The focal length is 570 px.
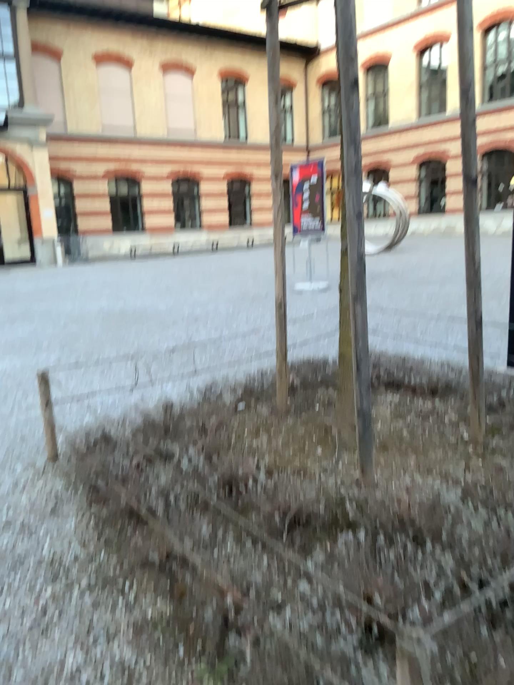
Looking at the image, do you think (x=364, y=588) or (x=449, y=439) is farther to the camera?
(x=449, y=439)

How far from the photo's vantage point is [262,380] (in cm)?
399

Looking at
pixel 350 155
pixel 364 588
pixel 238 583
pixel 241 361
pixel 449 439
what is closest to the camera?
pixel 364 588

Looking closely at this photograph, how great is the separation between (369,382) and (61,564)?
2213 mm

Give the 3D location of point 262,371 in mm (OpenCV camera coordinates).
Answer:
(47, 268, 4125)

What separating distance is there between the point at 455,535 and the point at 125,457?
1695 millimetres

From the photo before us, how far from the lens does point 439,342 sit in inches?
184

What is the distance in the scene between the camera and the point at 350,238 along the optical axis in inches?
118

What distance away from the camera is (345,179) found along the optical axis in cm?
294

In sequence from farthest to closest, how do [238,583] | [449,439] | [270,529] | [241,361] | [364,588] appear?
[241,361] > [449,439] > [270,529] > [238,583] > [364,588]

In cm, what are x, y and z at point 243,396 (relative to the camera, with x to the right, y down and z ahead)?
(-8, 40, 375)

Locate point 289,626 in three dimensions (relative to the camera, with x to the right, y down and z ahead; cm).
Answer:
(12, 101, 197)

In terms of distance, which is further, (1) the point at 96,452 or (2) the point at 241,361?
(2) the point at 241,361

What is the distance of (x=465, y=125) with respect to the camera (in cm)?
267

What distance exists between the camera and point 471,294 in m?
2.78

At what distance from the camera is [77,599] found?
2.27m

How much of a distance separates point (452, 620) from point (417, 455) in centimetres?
114

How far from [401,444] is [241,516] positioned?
1.05 m

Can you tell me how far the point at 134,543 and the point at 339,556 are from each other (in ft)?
3.26

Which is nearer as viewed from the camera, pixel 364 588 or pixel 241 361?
pixel 364 588

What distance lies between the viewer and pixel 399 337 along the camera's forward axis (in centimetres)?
493

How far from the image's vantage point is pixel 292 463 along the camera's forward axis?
2.90 metres

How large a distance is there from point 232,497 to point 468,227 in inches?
69.1
